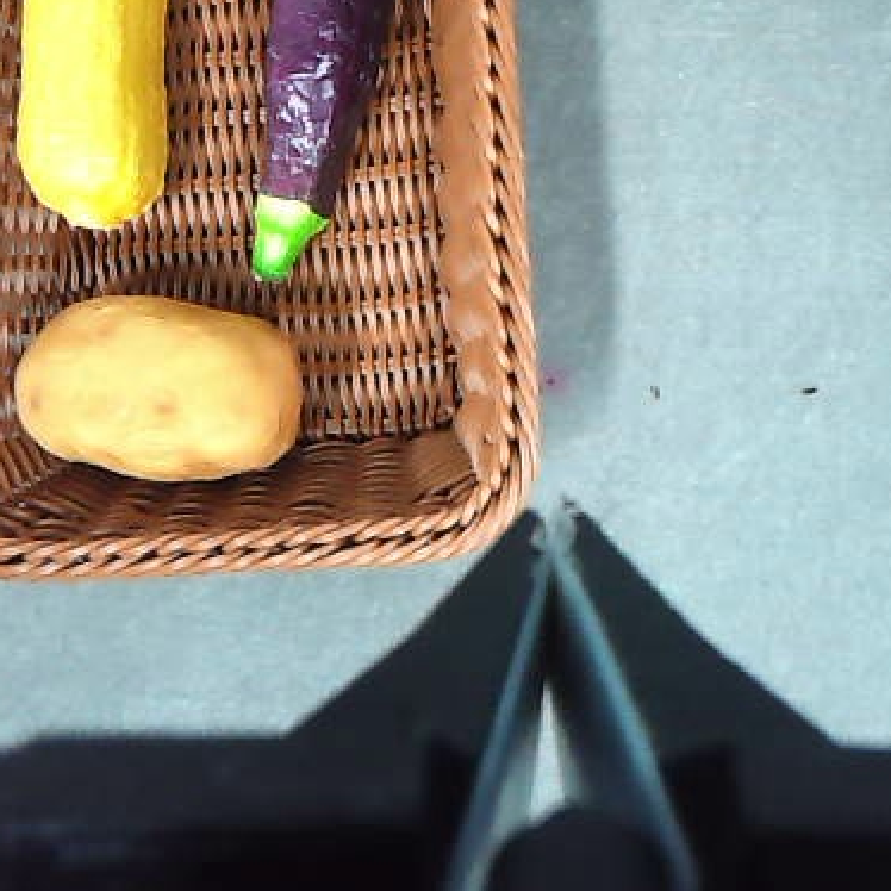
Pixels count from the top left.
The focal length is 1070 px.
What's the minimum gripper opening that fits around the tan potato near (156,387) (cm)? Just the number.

5.6

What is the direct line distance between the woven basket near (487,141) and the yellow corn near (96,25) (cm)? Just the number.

13.7

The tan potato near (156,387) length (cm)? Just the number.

8.6

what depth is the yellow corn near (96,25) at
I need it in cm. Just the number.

34.1

